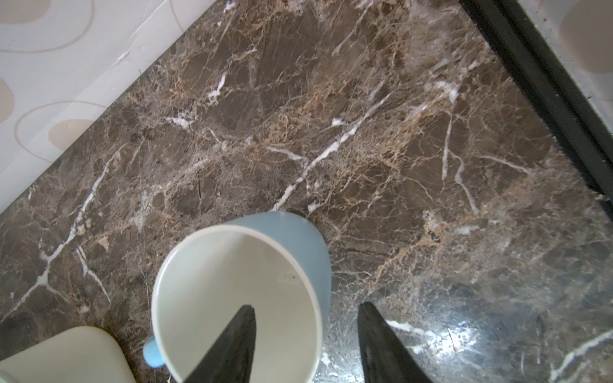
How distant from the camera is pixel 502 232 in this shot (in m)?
0.17

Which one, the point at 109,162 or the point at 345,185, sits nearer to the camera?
the point at 345,185

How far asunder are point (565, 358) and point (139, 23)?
0.43m

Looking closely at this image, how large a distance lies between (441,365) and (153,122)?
0.33 meters

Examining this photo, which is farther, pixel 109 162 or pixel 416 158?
pixel 109 162

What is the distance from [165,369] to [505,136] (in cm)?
37.3

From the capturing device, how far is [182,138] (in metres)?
0.22

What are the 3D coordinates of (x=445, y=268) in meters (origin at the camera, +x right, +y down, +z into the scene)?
(0.111, 0.057, 0.175)

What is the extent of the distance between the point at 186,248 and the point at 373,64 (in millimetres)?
181

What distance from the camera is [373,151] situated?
0.18 metres

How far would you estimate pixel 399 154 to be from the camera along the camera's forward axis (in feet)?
0.58

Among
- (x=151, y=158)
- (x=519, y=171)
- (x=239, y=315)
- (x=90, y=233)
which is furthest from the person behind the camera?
(x=90, y=233)

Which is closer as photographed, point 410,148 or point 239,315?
point 239,315

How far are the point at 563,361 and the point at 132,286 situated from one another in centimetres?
38.4

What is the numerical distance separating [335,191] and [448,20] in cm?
15.0

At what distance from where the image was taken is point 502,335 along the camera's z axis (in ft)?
0.56

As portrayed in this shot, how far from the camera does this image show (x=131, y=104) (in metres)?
0.23

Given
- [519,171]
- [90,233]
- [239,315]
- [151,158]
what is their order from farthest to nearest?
1. [90,233]
2. [151,158]
3. [519,171]
4. [239,315]

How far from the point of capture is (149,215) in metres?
0.23

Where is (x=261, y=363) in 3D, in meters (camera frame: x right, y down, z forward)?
(-0.026, 0.094, 0.129)

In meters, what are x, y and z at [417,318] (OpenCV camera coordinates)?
(0.091, 0.098, 0.181)

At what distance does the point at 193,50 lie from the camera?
0.21 m

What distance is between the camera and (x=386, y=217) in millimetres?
182
